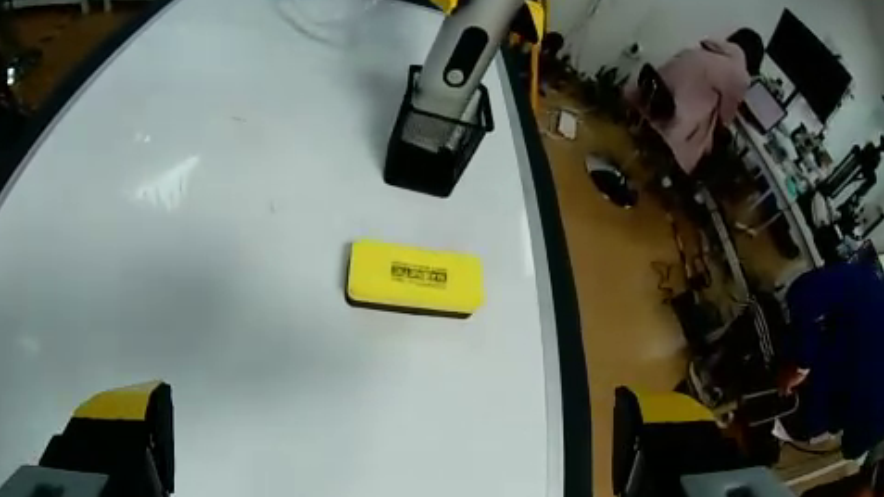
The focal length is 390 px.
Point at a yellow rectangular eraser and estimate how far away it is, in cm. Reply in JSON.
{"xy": [390, 277], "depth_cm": 29.8}
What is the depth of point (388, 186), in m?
0.386
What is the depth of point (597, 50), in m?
2.378
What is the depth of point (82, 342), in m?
0.222
